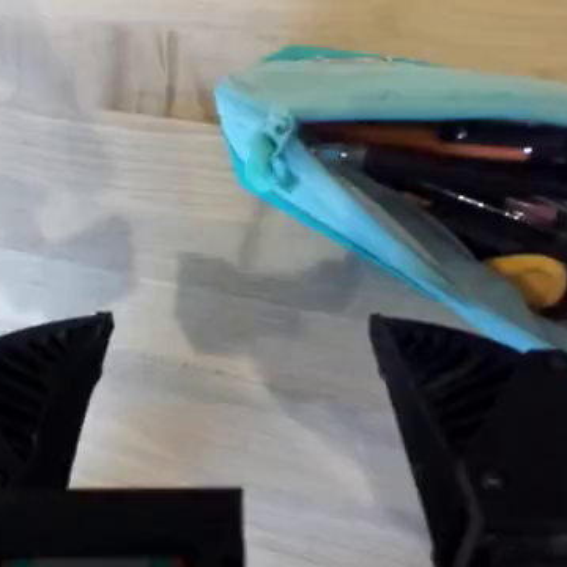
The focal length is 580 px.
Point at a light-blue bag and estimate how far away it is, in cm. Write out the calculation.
Location: (416, 237)
Opposite edges: (443, 305), (525, 77)
Apparent size = sqrt((525 - 443)^2 + (305 - 77)^2) = 242 px
True size: about 8.7 cm
Distance from the camera = focal length * true size / apparent size = 580 * 8.7 / 242 = 20.9 cm
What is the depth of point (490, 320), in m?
0.216
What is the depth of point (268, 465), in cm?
33.5
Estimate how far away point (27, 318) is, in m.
0.361
